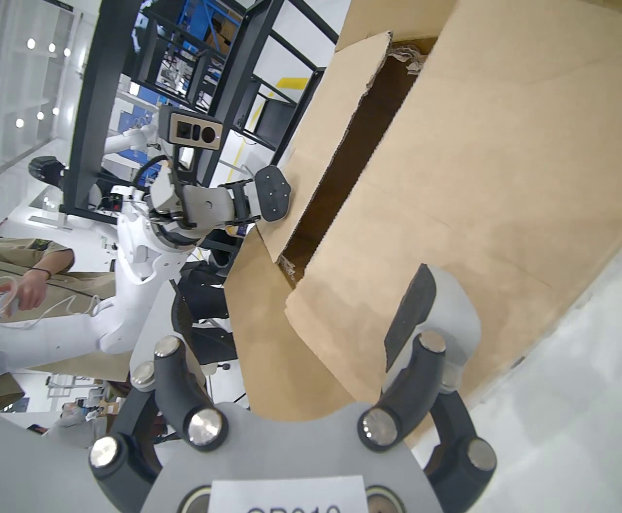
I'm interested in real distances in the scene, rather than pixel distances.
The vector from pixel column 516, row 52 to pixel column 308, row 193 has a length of 7 in.
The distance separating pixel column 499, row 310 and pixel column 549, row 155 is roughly 3 in.
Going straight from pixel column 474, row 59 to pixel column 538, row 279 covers 5 in.
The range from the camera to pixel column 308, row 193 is 9 in.
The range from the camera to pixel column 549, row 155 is 4 in.
